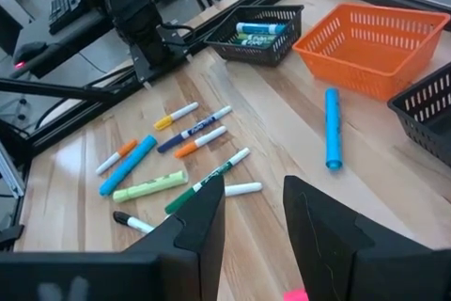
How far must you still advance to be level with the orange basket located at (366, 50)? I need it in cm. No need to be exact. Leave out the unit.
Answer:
36
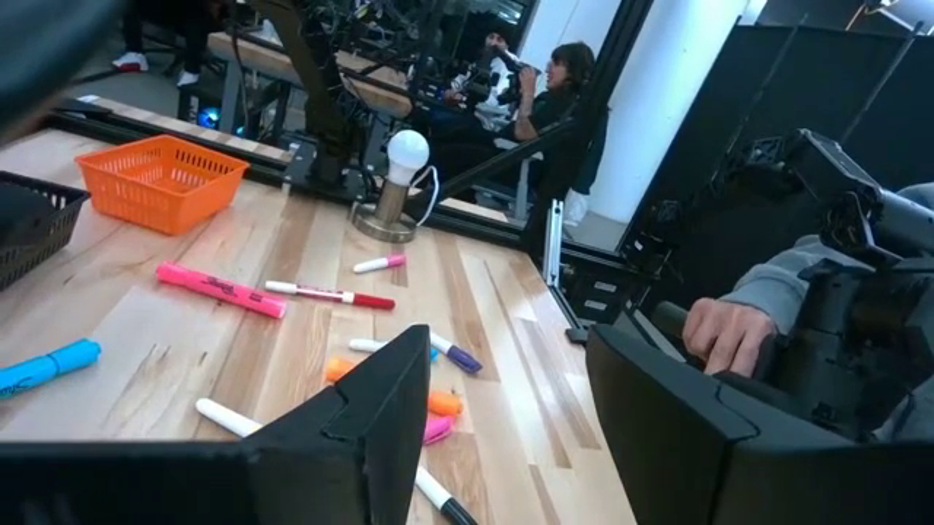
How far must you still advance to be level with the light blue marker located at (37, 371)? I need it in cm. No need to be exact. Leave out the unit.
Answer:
16
